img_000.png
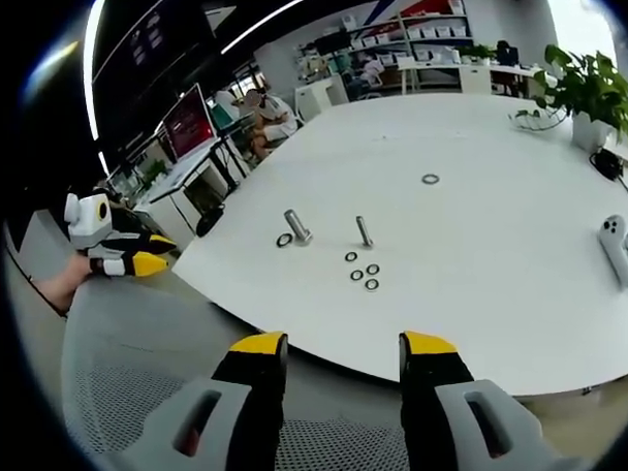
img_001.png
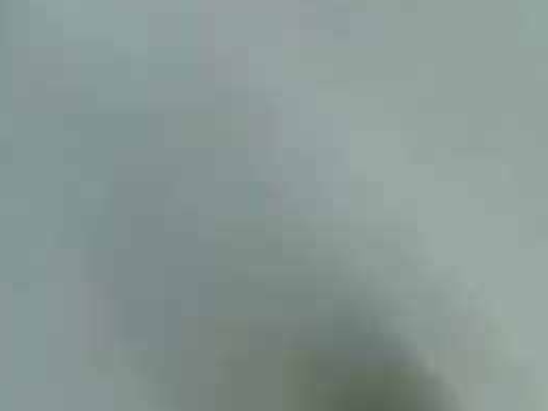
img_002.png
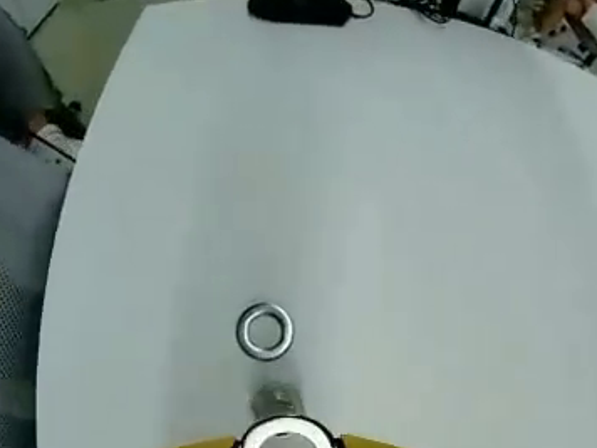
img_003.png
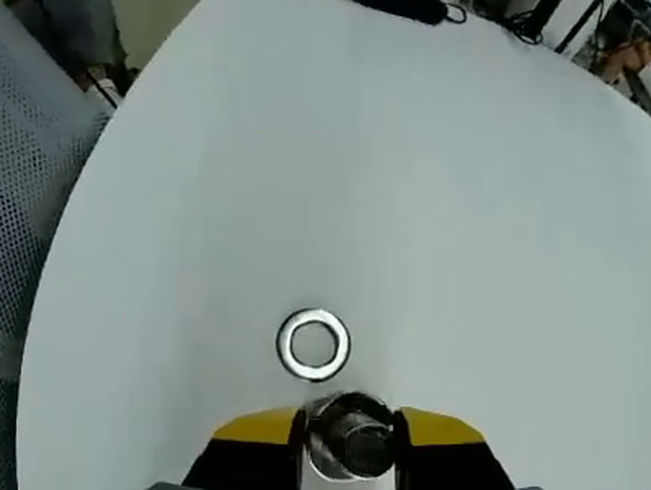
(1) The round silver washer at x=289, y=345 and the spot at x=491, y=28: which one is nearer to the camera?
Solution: Going with the round silver washer at x=289, y=345.
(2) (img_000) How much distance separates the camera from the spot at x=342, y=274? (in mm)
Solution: That's 318 mm.
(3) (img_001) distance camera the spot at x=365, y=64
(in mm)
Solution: Roughly 165 mm from the viewpoint.
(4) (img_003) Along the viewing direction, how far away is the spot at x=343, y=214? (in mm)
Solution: Maybe 197 mm.
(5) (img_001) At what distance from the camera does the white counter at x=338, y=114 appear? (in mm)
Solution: About 160 mm from the camera.
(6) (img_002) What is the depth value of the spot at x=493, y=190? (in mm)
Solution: Approximately 278 mm.
